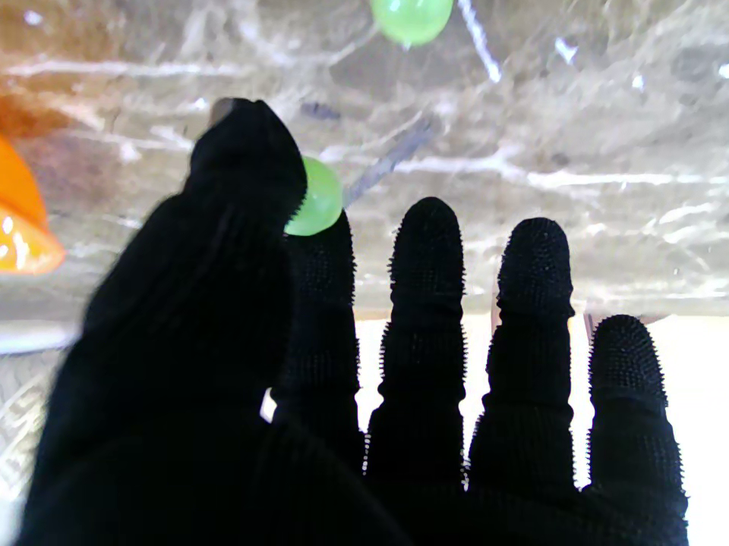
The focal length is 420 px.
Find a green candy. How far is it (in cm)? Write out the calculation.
Position in the image: (401, 21)
Endpoints: (377, 23), (446, 23)
Size in the image = 446 - 377 = 69 px
Real size ≈ 1.7 cm
Depth = focal length * real size / size in the image = 420 * 1.7 / 69 = 10.3 cm
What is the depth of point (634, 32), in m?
0.11
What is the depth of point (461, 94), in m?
0.14
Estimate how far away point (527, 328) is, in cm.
11.1
